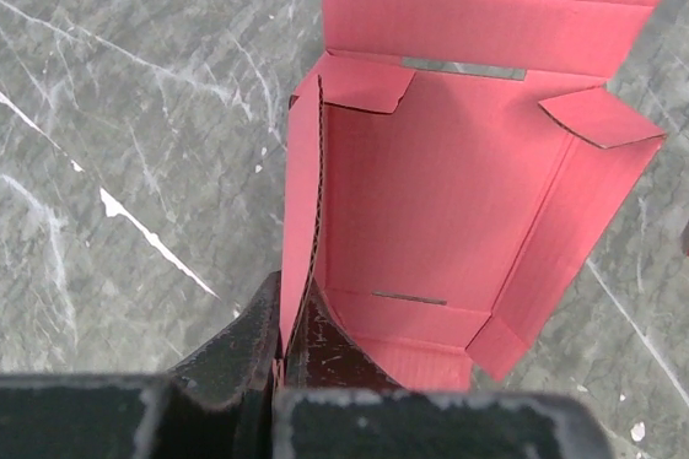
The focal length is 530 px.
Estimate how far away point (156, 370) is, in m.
0.286
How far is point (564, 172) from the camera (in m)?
0.152
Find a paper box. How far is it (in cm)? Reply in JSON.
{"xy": [461, 174], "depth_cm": 16.6}
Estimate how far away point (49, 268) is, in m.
0.313
